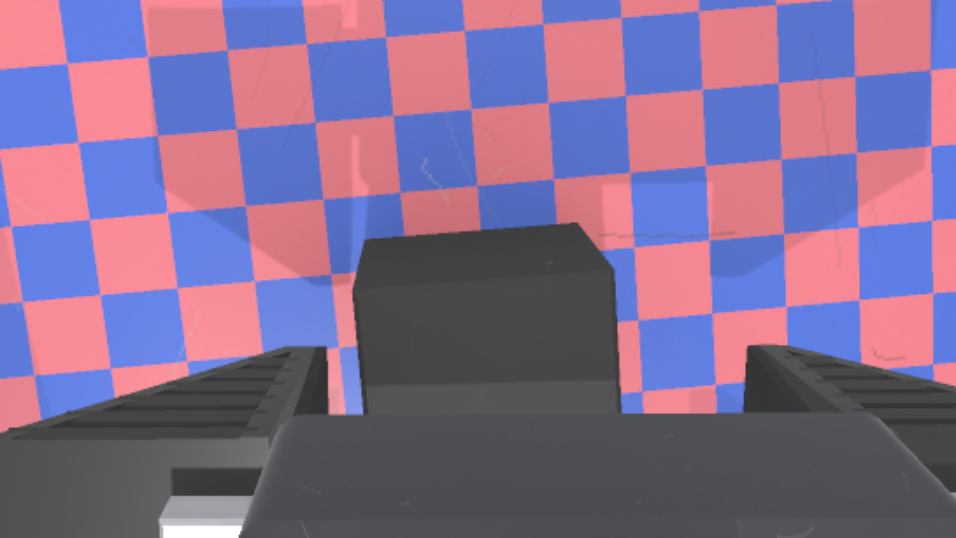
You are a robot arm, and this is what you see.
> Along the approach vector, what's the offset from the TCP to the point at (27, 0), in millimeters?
33
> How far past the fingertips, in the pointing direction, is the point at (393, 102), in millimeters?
34
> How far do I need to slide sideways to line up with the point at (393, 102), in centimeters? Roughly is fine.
2 to the left
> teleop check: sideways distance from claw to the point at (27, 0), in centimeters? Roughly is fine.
8 to the left
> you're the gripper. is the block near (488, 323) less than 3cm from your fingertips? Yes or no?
Yes
